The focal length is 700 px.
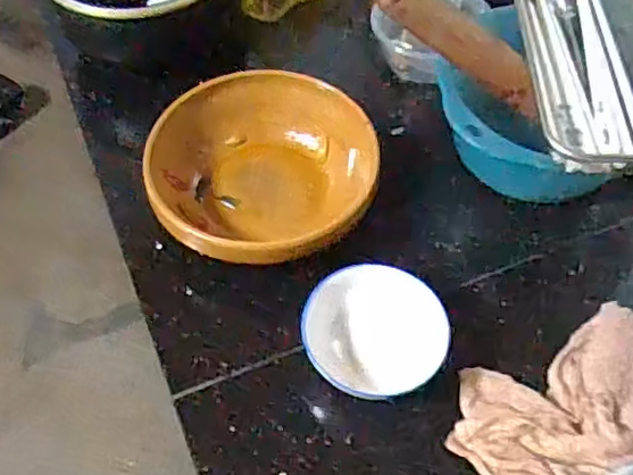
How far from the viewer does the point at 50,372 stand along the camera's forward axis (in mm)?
1378

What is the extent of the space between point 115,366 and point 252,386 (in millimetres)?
876

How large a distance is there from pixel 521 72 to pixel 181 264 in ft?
1.206

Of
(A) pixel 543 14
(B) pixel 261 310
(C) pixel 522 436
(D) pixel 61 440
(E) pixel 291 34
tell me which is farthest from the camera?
(D) pixel 61 440

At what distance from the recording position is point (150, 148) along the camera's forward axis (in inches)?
26.88

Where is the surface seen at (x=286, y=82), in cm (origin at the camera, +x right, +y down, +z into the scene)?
(-3.0, -15.8, 70.7)

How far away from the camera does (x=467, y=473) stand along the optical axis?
1.934 feet

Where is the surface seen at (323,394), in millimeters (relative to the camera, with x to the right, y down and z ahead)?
(6, 139, 617)

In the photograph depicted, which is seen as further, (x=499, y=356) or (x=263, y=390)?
(x=499, y=356)

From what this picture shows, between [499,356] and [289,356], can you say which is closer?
[289,356]

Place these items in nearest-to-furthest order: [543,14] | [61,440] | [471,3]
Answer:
[543,14] < [471,3] < [61,440]

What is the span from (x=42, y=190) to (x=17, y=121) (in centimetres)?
22.1

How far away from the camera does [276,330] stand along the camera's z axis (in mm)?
640

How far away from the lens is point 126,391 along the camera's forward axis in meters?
1.395

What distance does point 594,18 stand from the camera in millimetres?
711

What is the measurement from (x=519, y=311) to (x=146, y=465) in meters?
0.871

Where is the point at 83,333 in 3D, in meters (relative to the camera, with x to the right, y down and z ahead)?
(-0.480, 0.198, 1.409)

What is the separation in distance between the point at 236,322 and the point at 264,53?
0.427m

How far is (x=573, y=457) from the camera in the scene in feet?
1.859

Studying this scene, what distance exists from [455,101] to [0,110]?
4.755 ft

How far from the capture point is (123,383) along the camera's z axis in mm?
1399

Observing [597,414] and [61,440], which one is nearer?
[597,414]

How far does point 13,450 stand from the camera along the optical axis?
4.309 ft
